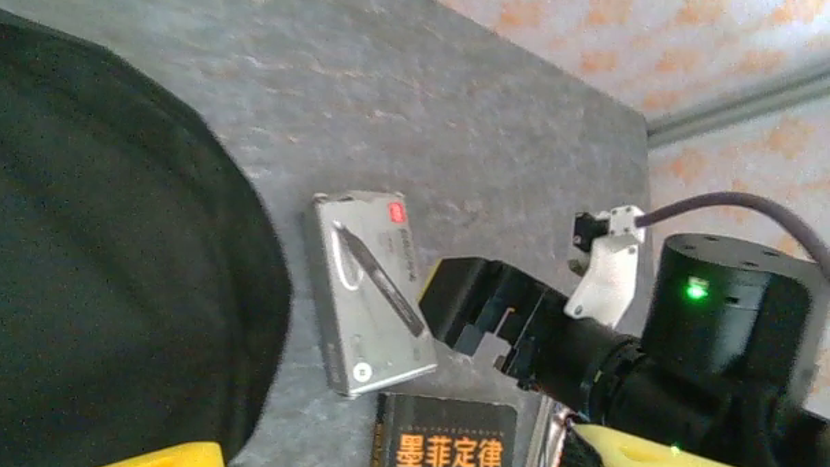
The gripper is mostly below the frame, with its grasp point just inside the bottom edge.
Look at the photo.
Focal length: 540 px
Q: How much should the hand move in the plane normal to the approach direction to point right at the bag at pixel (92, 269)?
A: The gripper should go 16.5 cm left and 6.3 cm down.
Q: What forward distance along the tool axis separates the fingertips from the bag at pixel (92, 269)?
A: 19.1 cm in the pointing direction.
